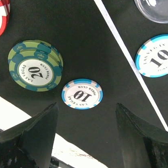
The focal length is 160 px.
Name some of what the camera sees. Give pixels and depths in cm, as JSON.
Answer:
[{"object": "felt mat", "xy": [95, 36], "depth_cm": 11.7}]

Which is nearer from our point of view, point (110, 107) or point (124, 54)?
point (124, 54)

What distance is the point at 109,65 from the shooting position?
134 mm

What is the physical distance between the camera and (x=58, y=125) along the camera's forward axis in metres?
0.192

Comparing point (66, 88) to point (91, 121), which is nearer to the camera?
point (66, 88)

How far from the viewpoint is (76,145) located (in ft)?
0.746

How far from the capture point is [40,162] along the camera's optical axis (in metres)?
0.099

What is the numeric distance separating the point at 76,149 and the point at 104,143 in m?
0.044

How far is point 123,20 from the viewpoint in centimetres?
10.9

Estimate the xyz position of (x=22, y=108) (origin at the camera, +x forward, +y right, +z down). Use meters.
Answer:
(0.171, -0.065, 0.027)

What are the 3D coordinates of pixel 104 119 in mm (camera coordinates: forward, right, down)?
(187, 25, 43)

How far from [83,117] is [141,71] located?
85mm

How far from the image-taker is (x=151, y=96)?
161 mm

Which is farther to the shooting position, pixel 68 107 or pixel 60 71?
pixel 68 107

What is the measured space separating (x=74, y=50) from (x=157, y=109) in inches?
4.70

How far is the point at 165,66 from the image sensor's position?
13.3 centimetres

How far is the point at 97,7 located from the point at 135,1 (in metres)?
0.025

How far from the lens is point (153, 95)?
15.9 cm
